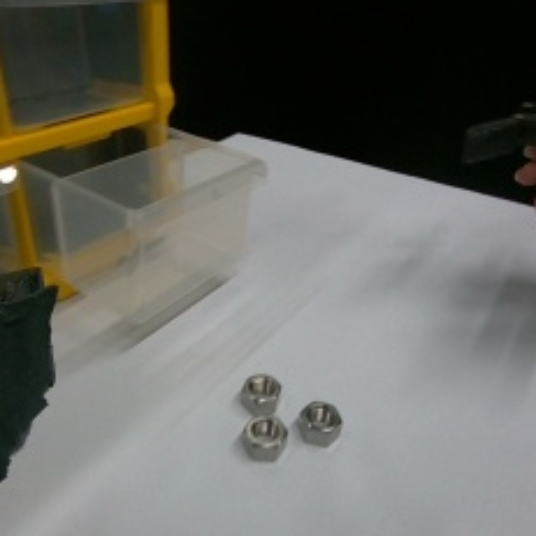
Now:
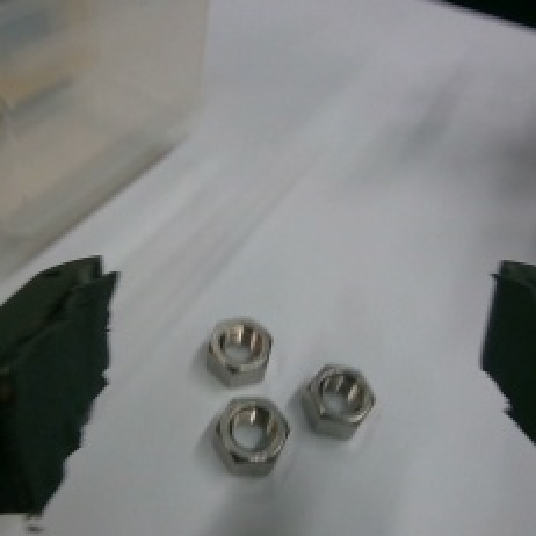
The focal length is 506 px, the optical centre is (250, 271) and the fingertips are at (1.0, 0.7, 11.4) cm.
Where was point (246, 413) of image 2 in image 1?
[261, 423]
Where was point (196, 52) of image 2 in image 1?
[242, 221]
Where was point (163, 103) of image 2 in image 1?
[222, 252]
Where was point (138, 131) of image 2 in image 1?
[206, 267]
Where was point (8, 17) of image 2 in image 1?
[149, 211]
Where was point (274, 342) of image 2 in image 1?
[283, 388]
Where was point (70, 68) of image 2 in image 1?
[171, 233]
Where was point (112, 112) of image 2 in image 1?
[189, 257]
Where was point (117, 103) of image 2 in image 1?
[192, 251]
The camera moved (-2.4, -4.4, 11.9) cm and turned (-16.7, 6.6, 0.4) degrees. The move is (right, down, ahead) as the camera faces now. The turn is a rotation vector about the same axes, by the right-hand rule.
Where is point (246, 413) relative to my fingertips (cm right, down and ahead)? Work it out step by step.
Match in image 1: (261, 423)
Lens distortion: small
With the camera's turn undone = (261, 423) rotated by (16.7, -6.6, -0.4) degrees = (203, 271)
Disparity in y = 271 - 413 = -142 px
Pixels from centre = 271 - 271 = 0 px
Depth = (focal length × move down - pixels from centre × move ahead) / disparity = (506 × (-4.4) - 0 × 11.9) / (-142) = (-2226.4 - 0) / (-142) = -2226.4 / (-142) = 15.7 cm
Right of the camera = (x - centre x) × depth / focal length = (246 - 250) × 15.7 / 506 = -0.1 cm
Down from the camera = (y - centre y) × depth / focal length = (413 - 271) × 15.7 / 506 = 4.4 cm
From the fingertips = (right, down, depth) - fingertips = (-0.1, 4.4, 15.7) - (1.0, 0.7, 11.4) = (-1.1, 3.7, 4.3) cm
Is that point where the fingertips would close? no
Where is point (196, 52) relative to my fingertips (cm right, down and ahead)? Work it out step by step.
Match in image 1: (242, 221)
Lens distortion: small
With the camera's turn undone = (242, 221) rotated by (16.7, -6.6, -0.4) degrees = (179, 62)
Disparity in x = 179 - 196 = -17 px
Pixels from centre = 179 - 250 = -71 px
Depth = (focal length × move right - pixels from centre × move ahead) / disparity = (506 × (-2.4) - (-71) × 11.9) / (-17) = (-1214.4 - (-844.9)) / (-17) = -369.5 / (-17) = 21.7 cm
Right of the camera = (x - centre x) × depth / focal length = (196 - 250) × 21.7 / 506 = -2.3 cm
Down from the camera = (y - centre y) × depth / focal length = (52 - 271) × 21.7 / 506 = -9.4 cm
From the fingertips = (right, down, depth) - fingertips = (-2.3, -9.4, 21.7) - (1.0, 0.7, 11.4) = (-3.3, -10.1, 10.3) cm
Is that point where the fingertips would close? no
